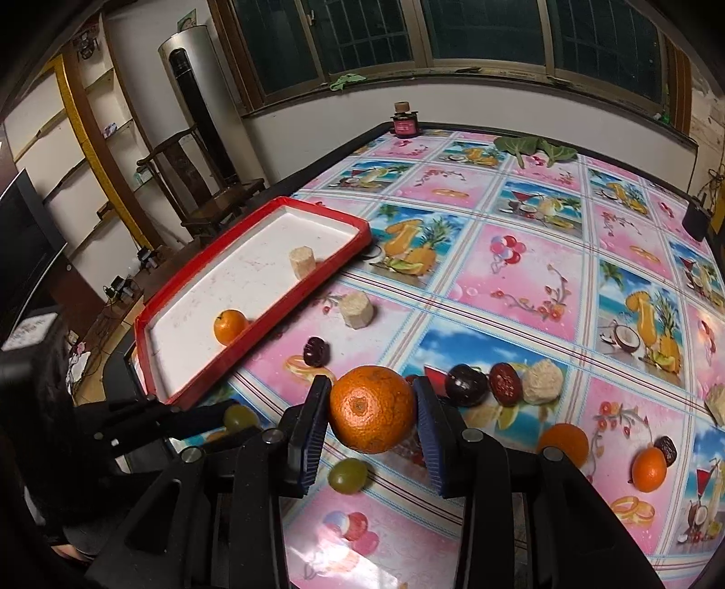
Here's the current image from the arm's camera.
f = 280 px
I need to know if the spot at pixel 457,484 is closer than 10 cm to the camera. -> Yes.
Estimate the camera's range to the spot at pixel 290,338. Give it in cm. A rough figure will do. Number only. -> 25
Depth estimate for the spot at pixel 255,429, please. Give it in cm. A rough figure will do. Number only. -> 15
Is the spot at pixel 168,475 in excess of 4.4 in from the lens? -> No.
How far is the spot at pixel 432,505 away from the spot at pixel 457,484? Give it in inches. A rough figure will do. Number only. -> 4
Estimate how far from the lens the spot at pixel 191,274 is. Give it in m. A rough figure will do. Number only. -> 0.35
